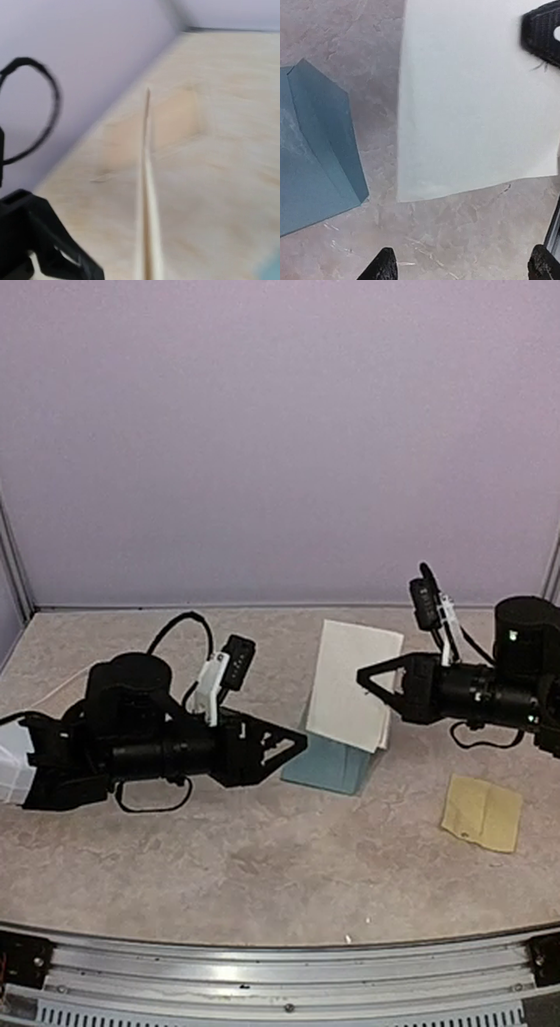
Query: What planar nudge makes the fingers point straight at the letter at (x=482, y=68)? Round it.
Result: 1 cm to the right, 6 cm up
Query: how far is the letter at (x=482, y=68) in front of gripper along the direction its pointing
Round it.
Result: 5 cm
